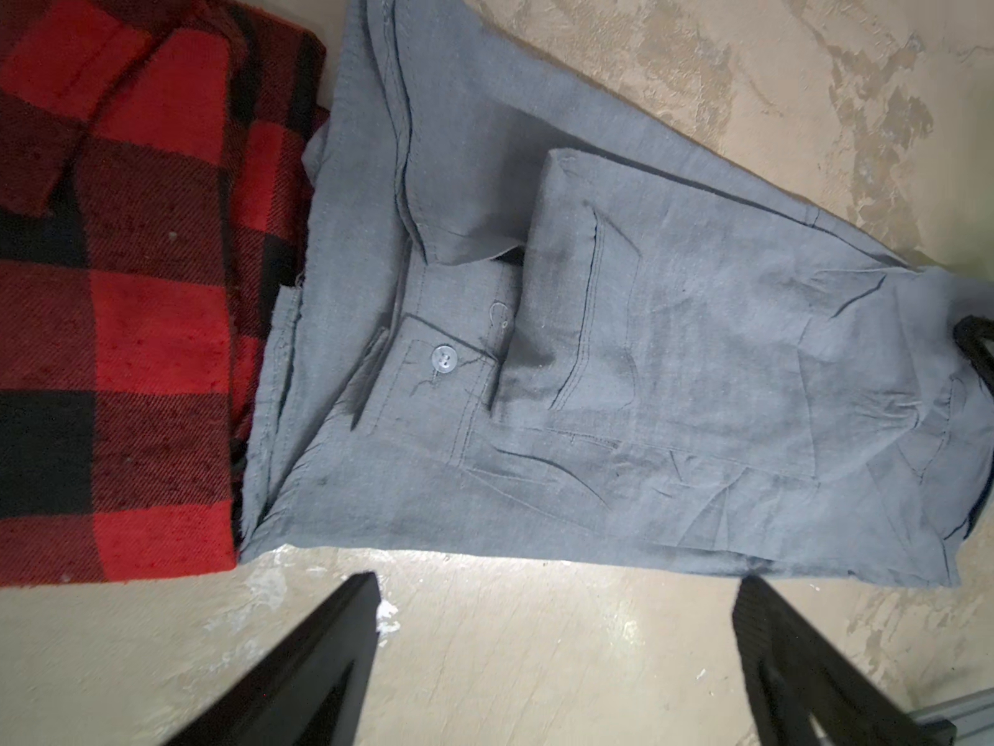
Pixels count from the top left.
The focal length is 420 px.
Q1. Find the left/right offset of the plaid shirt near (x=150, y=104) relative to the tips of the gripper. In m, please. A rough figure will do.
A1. left by 0.12 metres

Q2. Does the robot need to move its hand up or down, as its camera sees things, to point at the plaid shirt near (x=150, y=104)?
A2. up

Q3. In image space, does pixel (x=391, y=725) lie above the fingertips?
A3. nope

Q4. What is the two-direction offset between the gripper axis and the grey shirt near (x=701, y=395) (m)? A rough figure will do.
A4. right by 0.10 metres; down by 0.05 metres

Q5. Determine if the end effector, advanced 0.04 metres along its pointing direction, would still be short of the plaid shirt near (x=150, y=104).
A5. yep

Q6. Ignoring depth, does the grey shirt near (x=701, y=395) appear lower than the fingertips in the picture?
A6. nope

